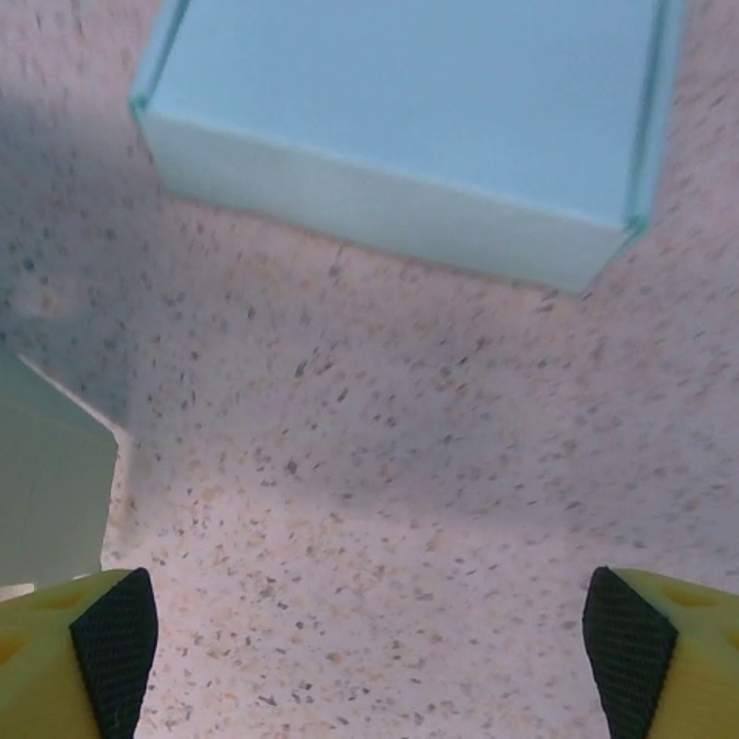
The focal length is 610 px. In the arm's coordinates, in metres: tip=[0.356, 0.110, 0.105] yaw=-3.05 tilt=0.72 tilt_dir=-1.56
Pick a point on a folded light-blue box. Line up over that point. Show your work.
Folded light-blue box: at (405, 110)
Where the gripper would land: (347, 566)
Offset right in the image ≈ 0.016 m
Offset up in the image ≈ 0.128 m
Image right, in the arm's axes = (cos(yaw), sin(yaw)) = (cos(-3.05), sin(-3.05)) = (-0.996, -0.091)
Image up, in the arm's axes = (-sin(yaw), cos(yaw)) = (0.091, -0.996)
Move = offset right × image right + offset up × image up = 0.016 × (-0.996, -0.091) + 0.128 × (0.091, -0.996) = (-0.004, -0.129) m
Goal = tip + move = (0.356, 0.110) + (-0.004, -0.129) = (0.352, -0.019) m
Length of the move = √((-0.004)² + (-0.129)²) = 0.129 m
Lined up already (within 0.02 m)? 0.129 ≥ 0.02, so no
